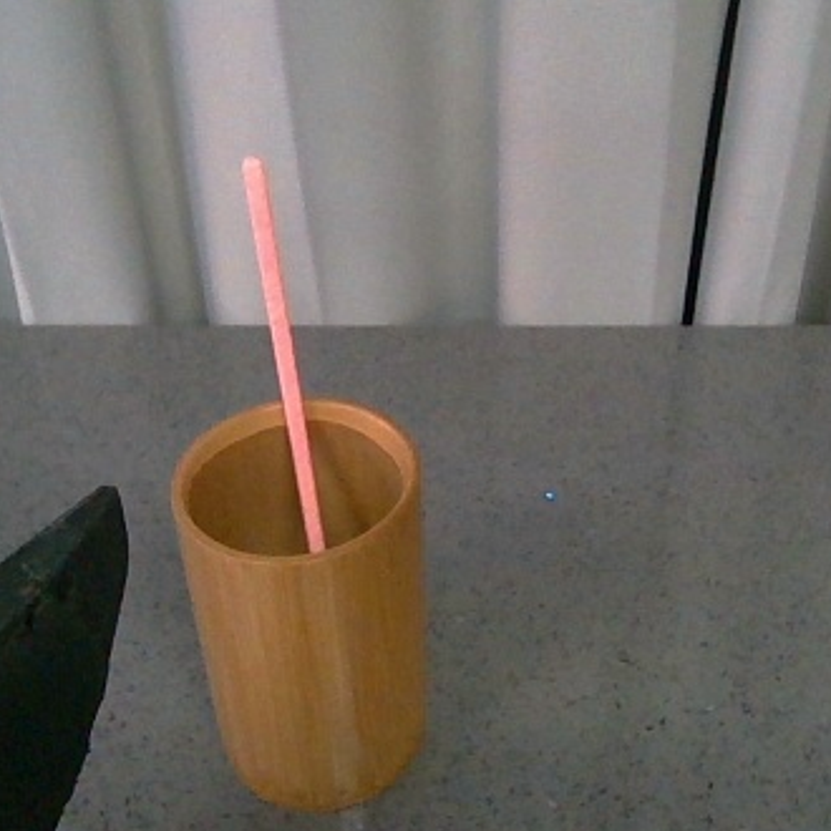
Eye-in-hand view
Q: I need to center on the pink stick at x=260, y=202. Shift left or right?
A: left
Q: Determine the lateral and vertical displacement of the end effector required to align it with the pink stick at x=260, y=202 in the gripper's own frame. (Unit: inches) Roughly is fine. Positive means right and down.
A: (-3, 3)
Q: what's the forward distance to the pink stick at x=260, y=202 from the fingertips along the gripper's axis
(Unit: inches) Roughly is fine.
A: 10
